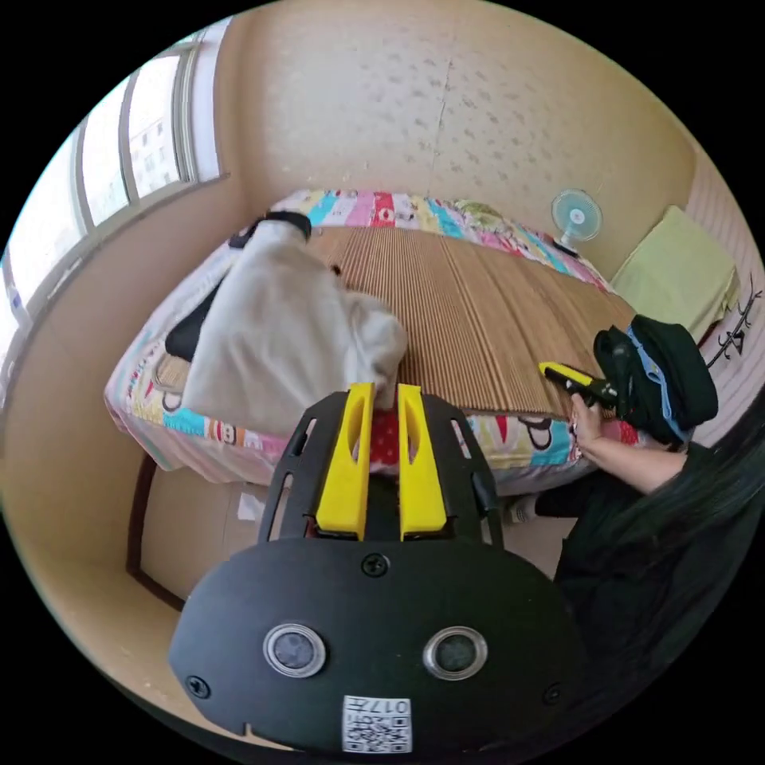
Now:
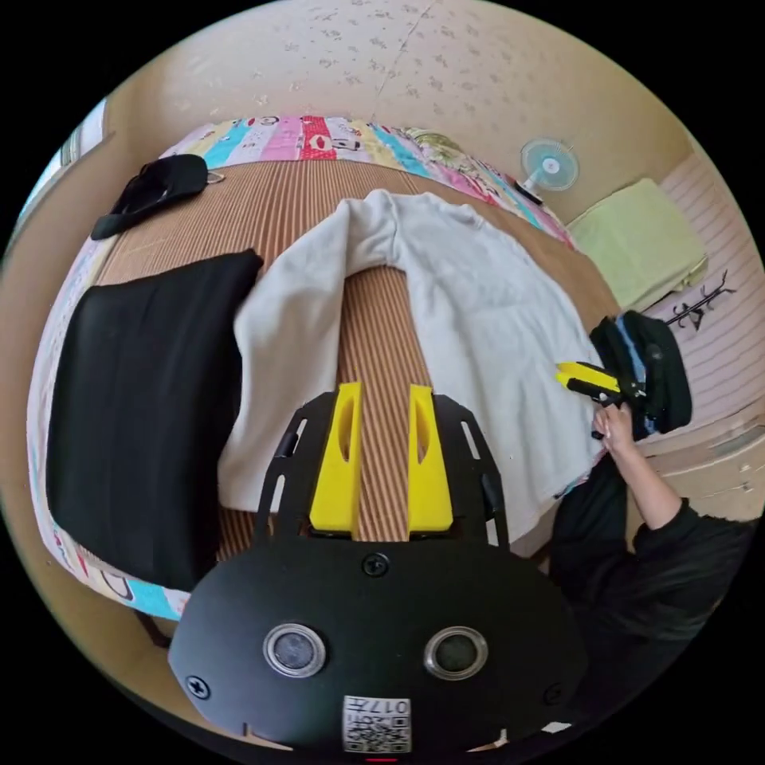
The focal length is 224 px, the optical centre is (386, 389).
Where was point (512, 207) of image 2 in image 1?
[540, 258]
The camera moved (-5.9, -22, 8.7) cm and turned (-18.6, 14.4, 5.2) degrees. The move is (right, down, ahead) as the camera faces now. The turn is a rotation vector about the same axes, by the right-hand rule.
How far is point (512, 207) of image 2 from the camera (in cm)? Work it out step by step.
In image 1: (540, 258)
Lens distortion: too large to triangulate
Depth ≈ 71.1 cm
